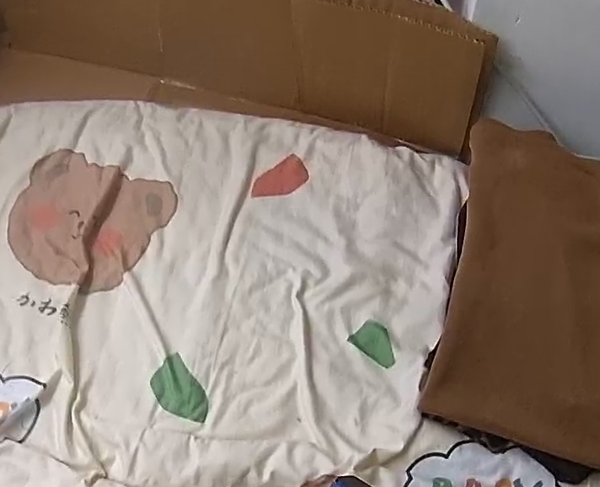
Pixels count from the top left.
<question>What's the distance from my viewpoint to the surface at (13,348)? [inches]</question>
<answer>24.6 in</answer>
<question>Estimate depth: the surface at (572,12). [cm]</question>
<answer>62.9 cm</answer>
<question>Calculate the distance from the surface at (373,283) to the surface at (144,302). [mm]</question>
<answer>254 mm</answer>
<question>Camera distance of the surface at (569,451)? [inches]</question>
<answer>22.2 in</answer>
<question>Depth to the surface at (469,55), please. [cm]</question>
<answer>67.5 cm</answer>
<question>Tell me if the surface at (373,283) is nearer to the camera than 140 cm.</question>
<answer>yes</answer>
